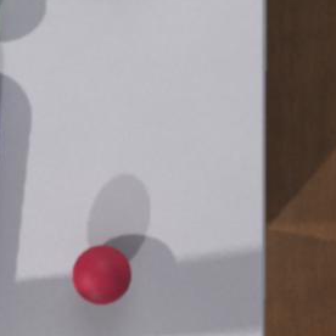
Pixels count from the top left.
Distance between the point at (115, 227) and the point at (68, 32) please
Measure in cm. 13.1 centimeters.
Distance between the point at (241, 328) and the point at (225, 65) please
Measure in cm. 18.5 centimeters.
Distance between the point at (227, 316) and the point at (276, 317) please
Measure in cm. 86.6 centimeters.
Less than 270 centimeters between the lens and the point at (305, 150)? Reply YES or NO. YES.
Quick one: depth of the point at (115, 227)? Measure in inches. 17.1 inches.
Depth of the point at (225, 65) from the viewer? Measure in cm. 38.9 centimeters.
